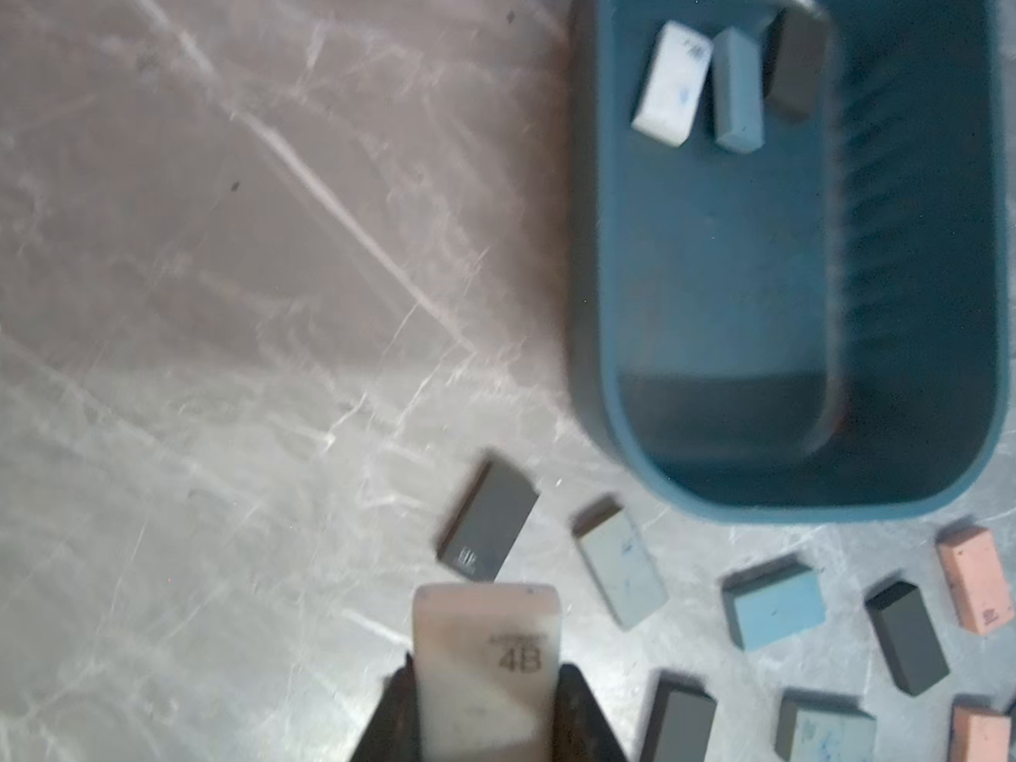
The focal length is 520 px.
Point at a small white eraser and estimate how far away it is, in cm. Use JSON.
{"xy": [683, 49], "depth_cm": 23.3}
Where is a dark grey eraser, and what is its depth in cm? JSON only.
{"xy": [899, 611], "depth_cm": 25.1}
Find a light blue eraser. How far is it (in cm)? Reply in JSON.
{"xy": [734, 49], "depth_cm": 23.3}
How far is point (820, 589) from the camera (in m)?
0.254
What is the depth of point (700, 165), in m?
0.244
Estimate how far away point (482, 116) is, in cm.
22.9
